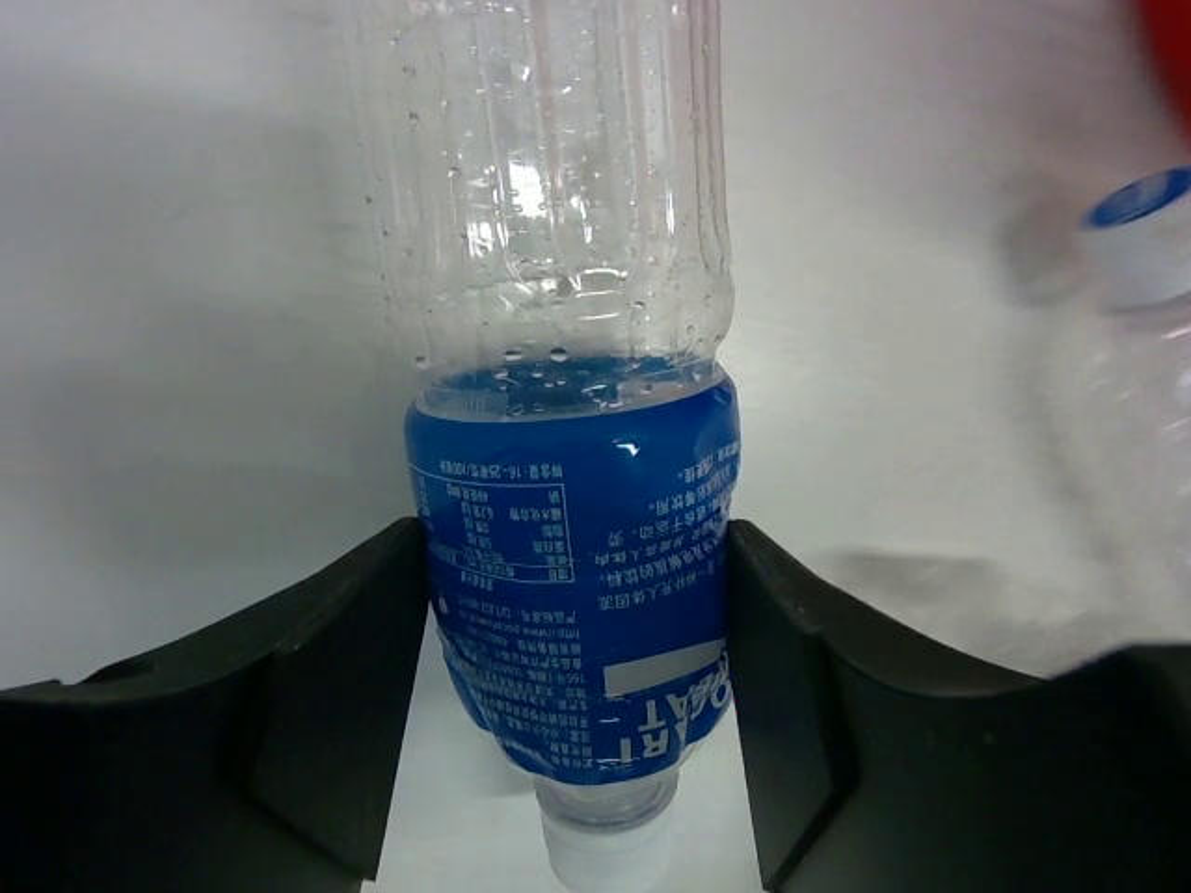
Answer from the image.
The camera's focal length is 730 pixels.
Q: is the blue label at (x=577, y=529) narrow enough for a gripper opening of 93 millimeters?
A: yes
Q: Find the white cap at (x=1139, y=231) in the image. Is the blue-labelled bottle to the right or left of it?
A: left
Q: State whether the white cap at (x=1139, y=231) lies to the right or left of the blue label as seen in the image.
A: right
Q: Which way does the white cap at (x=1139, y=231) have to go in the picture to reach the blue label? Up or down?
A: down
